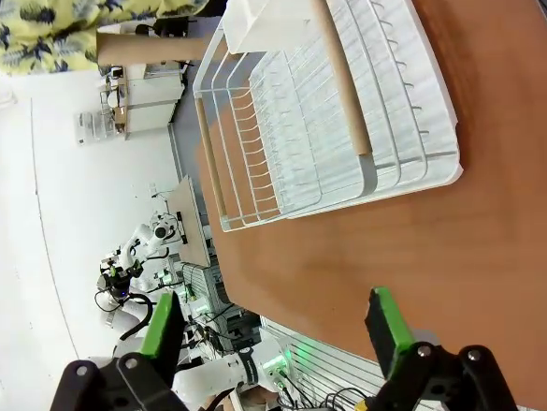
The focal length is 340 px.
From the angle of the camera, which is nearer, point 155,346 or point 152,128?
point 155,346

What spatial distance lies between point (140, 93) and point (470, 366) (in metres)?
4.99

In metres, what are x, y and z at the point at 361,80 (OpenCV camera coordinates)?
(0.118, -0.170, 0.427)

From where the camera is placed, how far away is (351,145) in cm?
47.4

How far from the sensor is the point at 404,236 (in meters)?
0.41

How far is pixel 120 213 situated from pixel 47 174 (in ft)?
4.38

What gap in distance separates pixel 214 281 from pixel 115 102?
3299 millimetres

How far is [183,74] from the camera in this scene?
4481 mm

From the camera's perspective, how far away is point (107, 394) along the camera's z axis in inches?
3.84

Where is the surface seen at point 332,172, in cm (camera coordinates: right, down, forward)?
(9.2, -5.2, 52.6)

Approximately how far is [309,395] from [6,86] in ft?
19.51

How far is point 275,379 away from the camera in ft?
3.41

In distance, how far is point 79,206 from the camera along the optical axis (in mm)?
4508

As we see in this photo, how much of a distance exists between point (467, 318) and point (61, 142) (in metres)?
5.53

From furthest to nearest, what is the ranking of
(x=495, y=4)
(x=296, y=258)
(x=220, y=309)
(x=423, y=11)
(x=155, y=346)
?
1. (x=220, y=309)
2. (x=296, y=258)
3. (x=423, y=11)
4. (x=495, y=4)
5. (x=155, y=346)

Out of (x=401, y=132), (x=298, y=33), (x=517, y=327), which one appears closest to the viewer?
(x=517, y=327)

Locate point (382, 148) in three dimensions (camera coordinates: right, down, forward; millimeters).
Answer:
(141, -75, 420)

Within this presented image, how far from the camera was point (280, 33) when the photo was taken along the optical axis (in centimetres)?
41.6

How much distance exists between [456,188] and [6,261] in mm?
5463

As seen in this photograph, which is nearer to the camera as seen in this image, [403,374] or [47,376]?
[403,374]

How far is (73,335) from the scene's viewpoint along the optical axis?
13.582ft

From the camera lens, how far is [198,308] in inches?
97.15

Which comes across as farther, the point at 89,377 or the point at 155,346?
the point at 155,346
